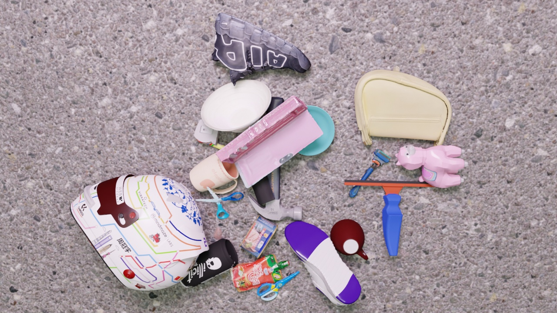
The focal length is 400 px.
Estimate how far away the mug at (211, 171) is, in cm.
101.2
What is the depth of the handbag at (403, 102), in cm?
96.1
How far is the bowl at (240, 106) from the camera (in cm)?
97.1
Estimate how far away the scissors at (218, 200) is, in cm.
101.6
